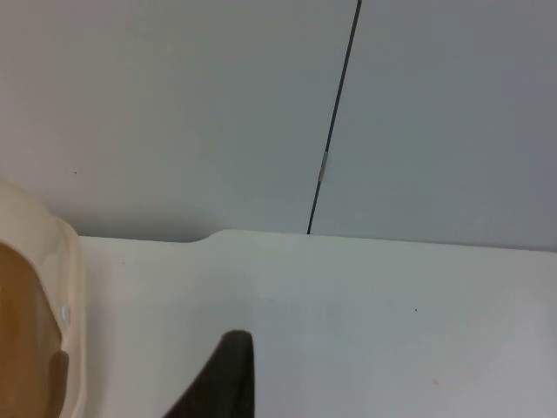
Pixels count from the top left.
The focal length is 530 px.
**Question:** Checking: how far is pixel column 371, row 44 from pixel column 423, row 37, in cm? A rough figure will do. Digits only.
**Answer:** 5

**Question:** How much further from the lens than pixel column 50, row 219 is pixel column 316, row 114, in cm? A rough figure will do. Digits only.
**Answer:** 10

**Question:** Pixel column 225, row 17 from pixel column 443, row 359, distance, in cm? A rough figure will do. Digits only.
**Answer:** 43

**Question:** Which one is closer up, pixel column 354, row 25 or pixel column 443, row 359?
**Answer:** pixel column 354, row 25

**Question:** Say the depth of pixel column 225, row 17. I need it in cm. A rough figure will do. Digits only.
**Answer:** 49

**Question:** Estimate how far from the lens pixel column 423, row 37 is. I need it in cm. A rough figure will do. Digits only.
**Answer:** 51

